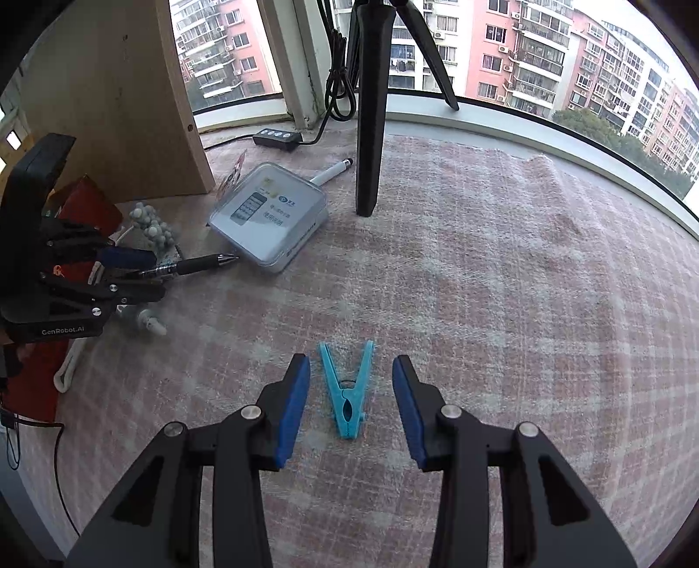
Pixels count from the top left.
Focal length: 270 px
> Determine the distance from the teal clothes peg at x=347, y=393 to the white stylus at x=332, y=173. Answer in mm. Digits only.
179
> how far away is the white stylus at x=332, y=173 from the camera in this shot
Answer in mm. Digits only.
219
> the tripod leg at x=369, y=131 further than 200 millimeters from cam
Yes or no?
No.
